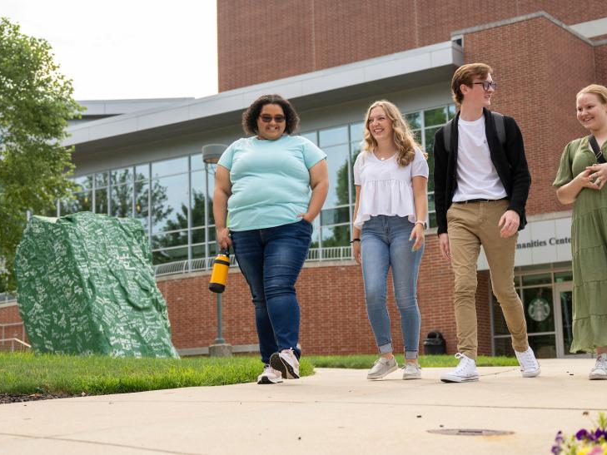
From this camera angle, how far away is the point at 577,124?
80.9ft

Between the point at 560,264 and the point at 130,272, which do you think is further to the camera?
the point at 560,264

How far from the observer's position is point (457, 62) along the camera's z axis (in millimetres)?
24065

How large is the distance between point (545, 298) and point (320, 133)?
8570 millimetres

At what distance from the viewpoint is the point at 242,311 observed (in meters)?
25.8

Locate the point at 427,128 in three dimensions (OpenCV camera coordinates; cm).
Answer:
(349, -279, 2550)

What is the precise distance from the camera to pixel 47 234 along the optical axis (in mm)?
12393

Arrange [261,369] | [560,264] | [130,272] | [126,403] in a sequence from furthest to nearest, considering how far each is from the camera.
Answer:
1. [560,264]
2. [130,272]
3. [261,369]
4. [126,403]

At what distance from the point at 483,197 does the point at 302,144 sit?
4.42 feet

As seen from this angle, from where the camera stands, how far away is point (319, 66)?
111ft

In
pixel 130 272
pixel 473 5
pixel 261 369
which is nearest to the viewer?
pixel 261 369

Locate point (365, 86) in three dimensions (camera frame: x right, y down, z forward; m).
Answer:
(1.74, -3.98, 25.54)

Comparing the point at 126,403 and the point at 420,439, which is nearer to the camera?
the point at 420,439

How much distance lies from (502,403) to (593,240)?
2.05 meters

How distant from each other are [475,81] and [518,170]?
68 centimetres

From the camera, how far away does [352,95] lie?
2628 centimetres

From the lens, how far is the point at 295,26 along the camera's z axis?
114 ft

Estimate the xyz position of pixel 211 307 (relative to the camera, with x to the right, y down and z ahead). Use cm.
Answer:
(-269, 234, 2633)

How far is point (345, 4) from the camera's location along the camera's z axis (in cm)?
3347

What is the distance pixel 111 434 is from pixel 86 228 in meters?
9.38

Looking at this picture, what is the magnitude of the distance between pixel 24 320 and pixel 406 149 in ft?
25.2

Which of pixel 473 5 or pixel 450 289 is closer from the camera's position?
pixel 450 289

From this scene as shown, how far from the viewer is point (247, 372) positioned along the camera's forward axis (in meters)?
6.91
